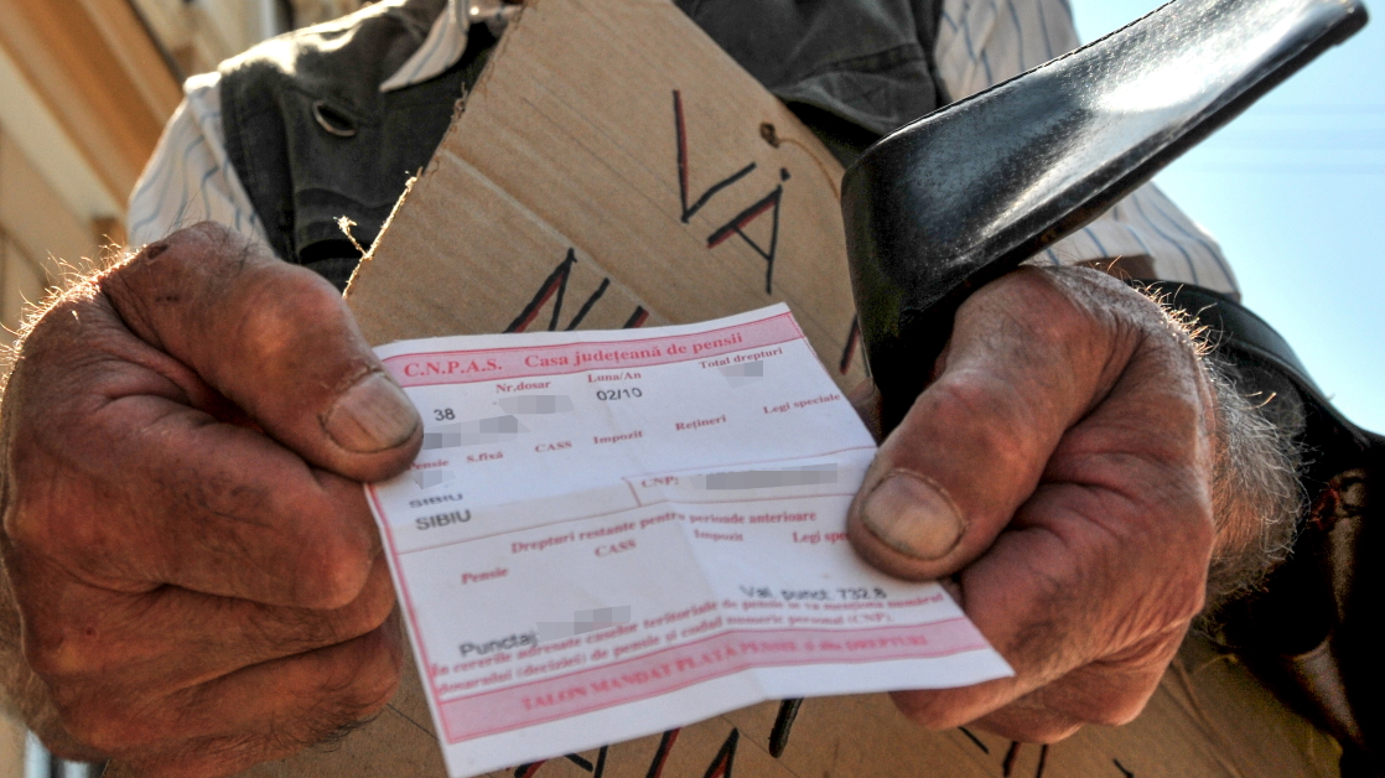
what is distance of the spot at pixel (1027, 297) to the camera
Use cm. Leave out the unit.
26.7
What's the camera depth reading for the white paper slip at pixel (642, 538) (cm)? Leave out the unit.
23.1
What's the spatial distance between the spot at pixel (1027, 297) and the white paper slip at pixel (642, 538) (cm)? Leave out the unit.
10.8
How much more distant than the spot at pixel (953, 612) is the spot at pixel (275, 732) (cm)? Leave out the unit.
3.6
